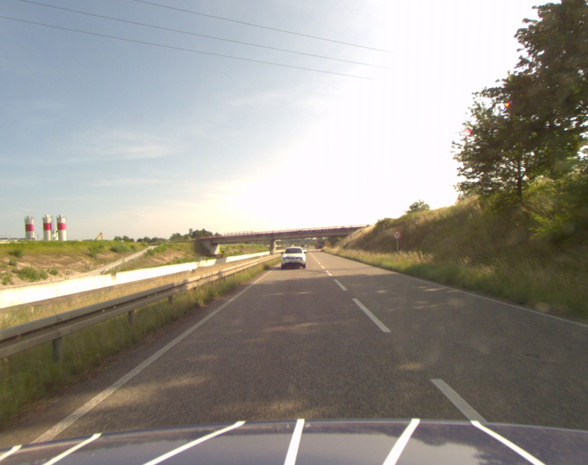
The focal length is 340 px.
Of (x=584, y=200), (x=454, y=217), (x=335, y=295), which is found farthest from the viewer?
(x=454, y=217)

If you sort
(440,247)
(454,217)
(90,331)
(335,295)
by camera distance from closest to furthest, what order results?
(90,331), (335,295), (440,247), (454,217)

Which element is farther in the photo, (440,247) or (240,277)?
(440,247)

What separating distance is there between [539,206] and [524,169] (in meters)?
6.32

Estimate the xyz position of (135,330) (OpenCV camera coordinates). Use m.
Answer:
(-2.98, 1.87, 6.41)

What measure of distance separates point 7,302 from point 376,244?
42.6 metres

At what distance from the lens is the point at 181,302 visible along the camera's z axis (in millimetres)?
8697

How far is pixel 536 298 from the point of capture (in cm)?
805

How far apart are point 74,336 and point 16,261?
67806 mm

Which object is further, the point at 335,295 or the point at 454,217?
the point at 454,217

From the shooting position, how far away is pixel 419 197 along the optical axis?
72.8 meters

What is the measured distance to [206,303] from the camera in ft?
32.1

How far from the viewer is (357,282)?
14.5 meters

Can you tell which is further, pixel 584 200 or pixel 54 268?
pixel 54 268

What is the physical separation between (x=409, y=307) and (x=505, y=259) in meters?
9.39

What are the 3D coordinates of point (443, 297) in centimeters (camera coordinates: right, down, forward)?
(450, 197, 999)

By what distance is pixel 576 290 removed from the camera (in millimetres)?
8018

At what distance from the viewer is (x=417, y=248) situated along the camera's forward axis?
28.2 metres

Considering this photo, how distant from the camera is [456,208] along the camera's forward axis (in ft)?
104

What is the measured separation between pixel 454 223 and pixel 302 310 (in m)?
22.8

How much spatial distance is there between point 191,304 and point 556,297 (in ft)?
29.6

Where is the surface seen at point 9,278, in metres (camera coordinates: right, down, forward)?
(-40.98, 6.71, 49.69)

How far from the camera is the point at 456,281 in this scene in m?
12.1
